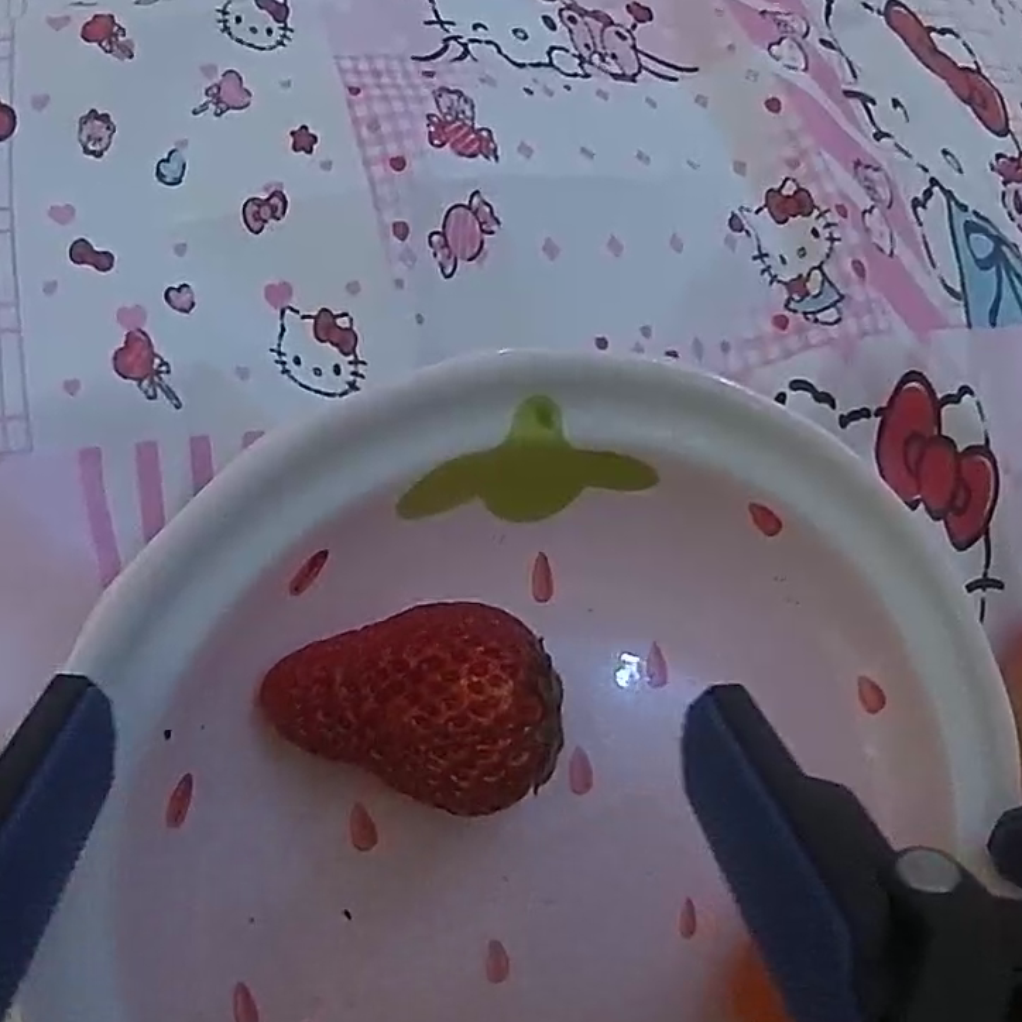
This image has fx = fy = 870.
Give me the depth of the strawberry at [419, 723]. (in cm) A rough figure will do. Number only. 13
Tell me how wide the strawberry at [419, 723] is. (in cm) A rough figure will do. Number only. 4
